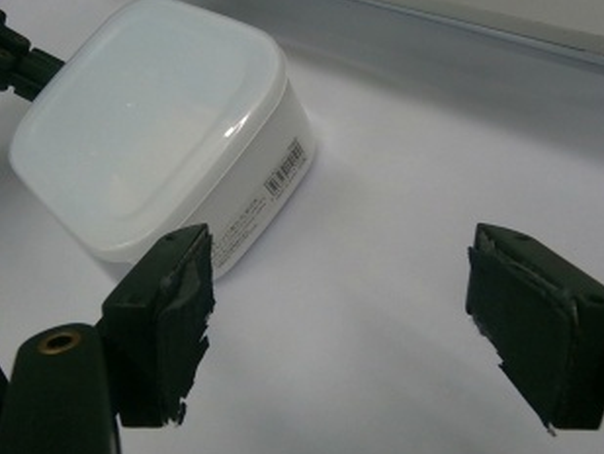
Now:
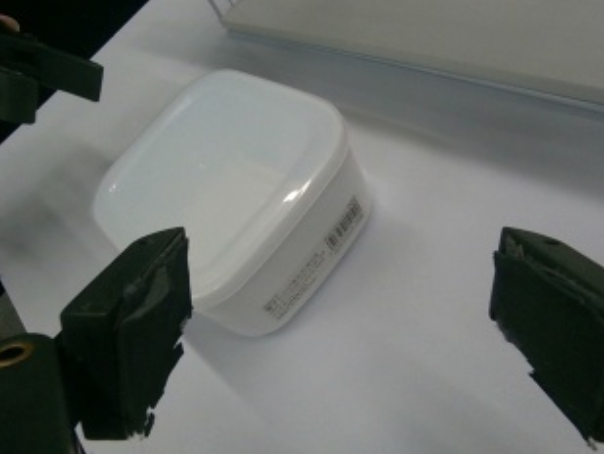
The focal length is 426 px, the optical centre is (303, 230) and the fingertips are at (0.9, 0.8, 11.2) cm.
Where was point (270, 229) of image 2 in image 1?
[203, 172]
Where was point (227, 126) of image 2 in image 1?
[157, 59]
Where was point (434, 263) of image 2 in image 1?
[379, 209]
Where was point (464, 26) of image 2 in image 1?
out of view
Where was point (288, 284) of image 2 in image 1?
[226, 231]
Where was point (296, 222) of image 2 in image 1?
[231, 164]
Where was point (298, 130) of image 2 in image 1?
[232, 64]
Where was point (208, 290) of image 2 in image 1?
[140, 237]
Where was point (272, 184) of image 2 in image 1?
[205, 124]
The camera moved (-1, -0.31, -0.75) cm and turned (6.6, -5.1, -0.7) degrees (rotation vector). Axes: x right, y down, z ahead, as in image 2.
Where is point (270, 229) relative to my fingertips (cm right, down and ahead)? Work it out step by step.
Match in image 1: (203, 172)
Lens distortion: small
With the camera's turn undone = (203, 172) rotated by (-6.6, 5.1, 0.7) degrees = (243, 221)
Shift in x = 243 - 270 = -27 px
Pixels from centre = 243 - 303 = -60 px
Depth = (focal length * move right - pixels from centre * move ahead) / shift = (426 * (-1) - (-60) * (-0.75)) / (-27) = (-426 - 45) / (-27) = -471 / (-27) = 17.4 cm
Right of the camera = (x - centre x) * depth / focal length = (270 - 303) * 17.4 / 426 = -1.3 cm
Down from the camera = (y - centre y) * depth / focal length = (229 - 230) * 17.4 / 426 = 0.0 cm
From the fingertips = (right, down, depth) - fingertips = (-1.3, 0.0, 17.4) - (0.9, 0.8, 11.2) = (-2.2, -0.8, 6.2) cm
Would the fingertips close on that exact spot? no
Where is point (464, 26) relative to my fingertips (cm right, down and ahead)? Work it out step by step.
Match in image 1: out of view, so can't triangulate
Depth ~ 25.6 cm
Right of the camera ~ 9.8 cm
Down from the camera ~ -12.4 cm
From the fingertips = (right, down, depth) - fingertips = (9.8, -12.4, 25.6) - (0.9, 0.8, 11.2) = (8.9, -13.2, 14.4) cm
Would the fingertips close on that exact spot? no
